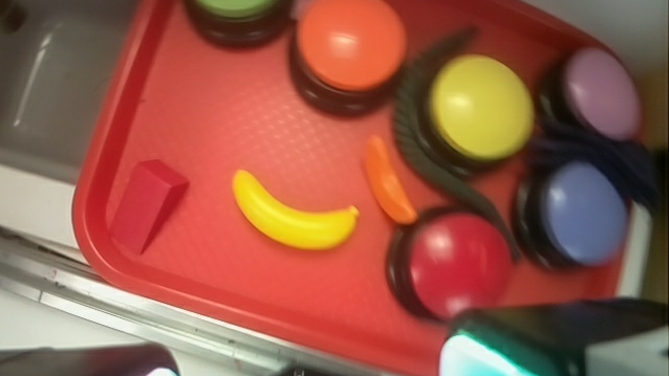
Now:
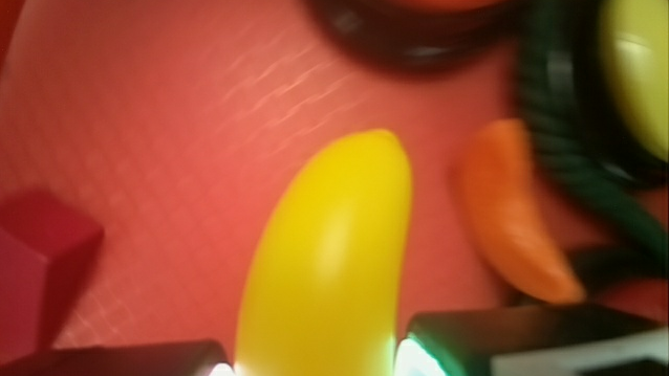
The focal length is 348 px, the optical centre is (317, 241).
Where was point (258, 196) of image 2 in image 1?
[267, 170]
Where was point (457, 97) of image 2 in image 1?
[366, 128]
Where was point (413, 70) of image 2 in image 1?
[344, 115]
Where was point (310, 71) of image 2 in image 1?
[295, 114]
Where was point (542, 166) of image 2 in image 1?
[407, 161]
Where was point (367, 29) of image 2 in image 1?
[320, 96]
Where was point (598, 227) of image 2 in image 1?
[442, 195]
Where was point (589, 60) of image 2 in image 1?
[424, 110]
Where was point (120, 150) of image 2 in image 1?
[201, 145]
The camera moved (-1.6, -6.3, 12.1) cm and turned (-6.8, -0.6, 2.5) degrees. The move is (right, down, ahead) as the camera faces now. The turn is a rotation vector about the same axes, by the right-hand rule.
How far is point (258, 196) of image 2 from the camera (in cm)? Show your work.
Same point in image 1: (267, 170)
Lens distortion: small
Without the rotation = (267, 170) rotated by (6.8, 0.6, -2.5) degrees = (265, 128)
Disparity in y = 128 - 196 = -68 px
Pixels from centre = 128 - 241 = -113 px
Depth = (focal length * move down - pixels from centre * move ahead) / disparity = (348 * (-6.3) - (-113) * 12.1) / (-68) = (-2192.4 - (-1367.3)) / (-68) = -825.1 / (-68) = 12.1 cm
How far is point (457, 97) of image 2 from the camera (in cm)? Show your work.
Same point in image 1: (366, 128)
Lens distortion: small
Without the rotation = (366, 128) rotated by (6.8, 0.6, -2.5) degrees = (366, 78)
Disparity in x = 366 - 457 = -91 px
Pixels from centre = 366 - 317 = 49 px
Depth = (focal length * move right - pixels from centre * move ahead) / disparity = (348 * (-1.6) - 49 * 12.1) / (-91) = (-556.8 - 592.9) / (-91) = -1149.7 / (-91) = 12.6 cm
